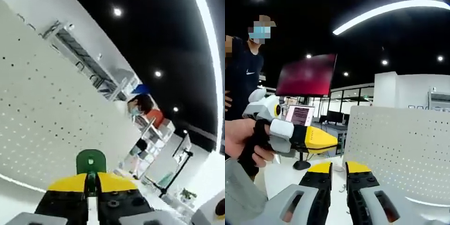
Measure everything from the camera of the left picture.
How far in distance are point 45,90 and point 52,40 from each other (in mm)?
2511

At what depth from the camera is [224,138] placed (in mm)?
4058

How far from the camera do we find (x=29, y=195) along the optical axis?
0.398 metres

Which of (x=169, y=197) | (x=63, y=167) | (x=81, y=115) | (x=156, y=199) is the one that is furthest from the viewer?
(x=169, y=197)

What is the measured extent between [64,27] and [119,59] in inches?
67.62

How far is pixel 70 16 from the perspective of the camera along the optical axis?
2.460m

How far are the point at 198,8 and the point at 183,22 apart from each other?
1.330 ft

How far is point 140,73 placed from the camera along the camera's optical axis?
13.252 feet

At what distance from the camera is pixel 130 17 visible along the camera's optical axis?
2.613 meters

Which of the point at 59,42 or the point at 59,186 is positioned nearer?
the point at 59,186

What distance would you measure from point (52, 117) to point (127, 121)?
272mm

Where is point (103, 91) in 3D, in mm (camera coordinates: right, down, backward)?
(-180, -446, -3484)

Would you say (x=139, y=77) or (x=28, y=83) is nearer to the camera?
(x=28, y=83)

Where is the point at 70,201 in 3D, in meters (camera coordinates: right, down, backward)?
(-0.021, 0.048, -0.076)

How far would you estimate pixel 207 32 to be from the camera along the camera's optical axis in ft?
4.832

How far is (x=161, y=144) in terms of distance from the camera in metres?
4.990

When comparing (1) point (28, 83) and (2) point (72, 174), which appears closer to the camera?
(1) point (28, 83)

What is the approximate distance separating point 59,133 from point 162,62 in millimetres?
3298

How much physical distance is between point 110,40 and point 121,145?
10.016 feet

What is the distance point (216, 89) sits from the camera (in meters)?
2.278

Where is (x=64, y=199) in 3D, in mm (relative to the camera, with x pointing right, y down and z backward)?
(-24, 48, -77)

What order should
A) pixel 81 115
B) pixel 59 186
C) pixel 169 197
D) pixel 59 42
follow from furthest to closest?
pixel 169 197 > pixel 59 42 > pixel 81 115 > pixel 59 186

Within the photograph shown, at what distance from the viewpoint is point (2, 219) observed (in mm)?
237
